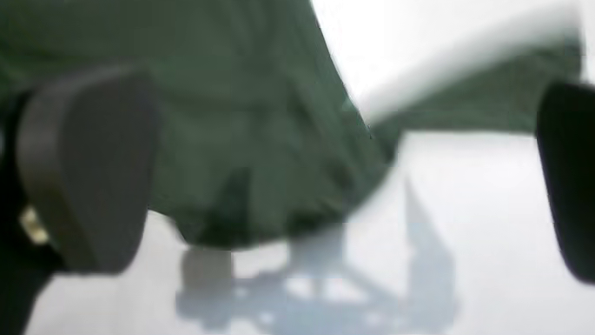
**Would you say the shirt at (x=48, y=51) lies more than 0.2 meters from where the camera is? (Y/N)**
Y

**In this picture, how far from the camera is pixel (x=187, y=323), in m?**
0.365

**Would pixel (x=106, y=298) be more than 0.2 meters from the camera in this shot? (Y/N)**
Y

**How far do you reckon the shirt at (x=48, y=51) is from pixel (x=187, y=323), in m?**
0.220

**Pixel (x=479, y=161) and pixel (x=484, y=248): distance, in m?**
0.068

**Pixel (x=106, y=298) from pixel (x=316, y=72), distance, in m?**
0.224

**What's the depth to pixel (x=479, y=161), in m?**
0.360

